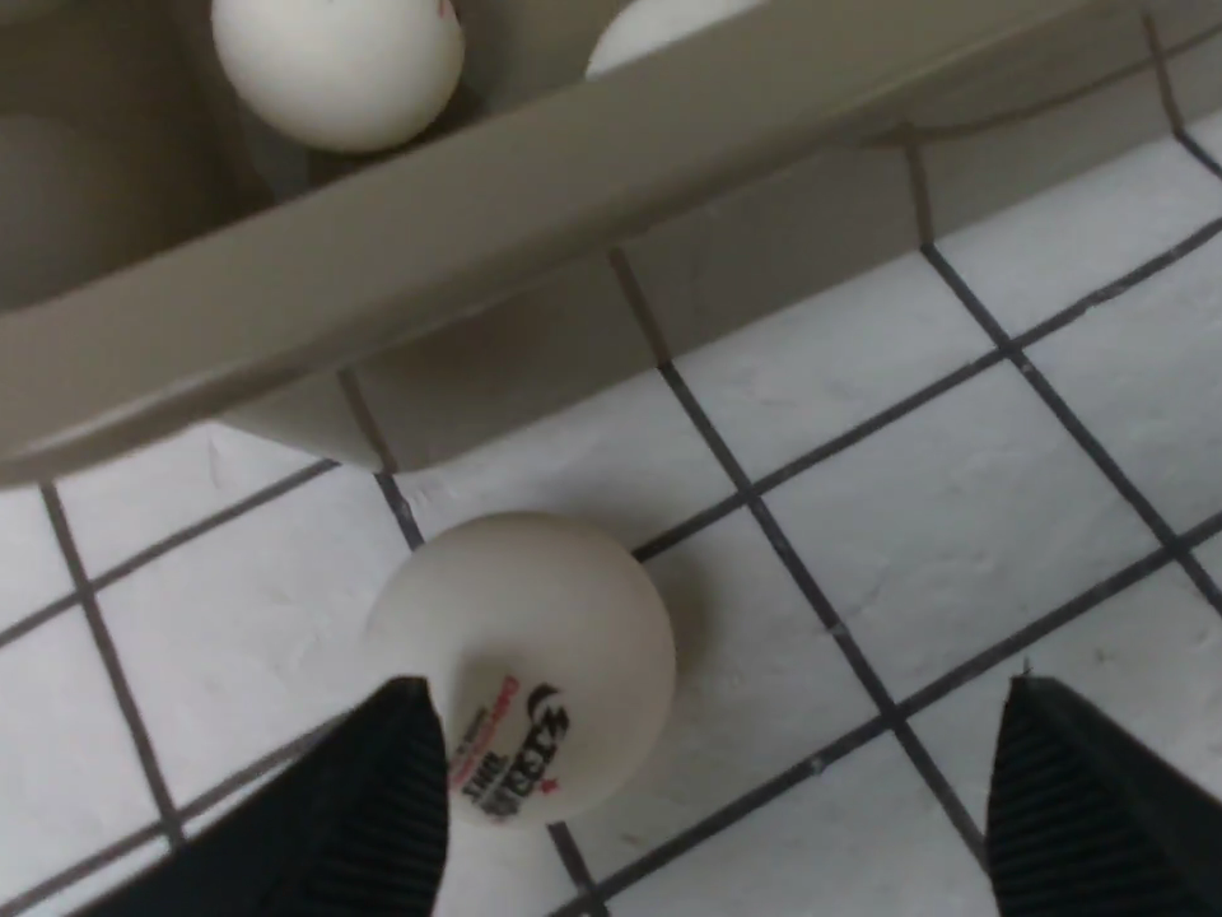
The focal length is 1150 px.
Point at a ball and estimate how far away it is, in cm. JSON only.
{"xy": [517, 613], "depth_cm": 13.8}
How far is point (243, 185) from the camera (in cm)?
19.8
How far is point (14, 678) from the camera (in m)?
0.172
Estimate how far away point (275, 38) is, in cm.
17.1
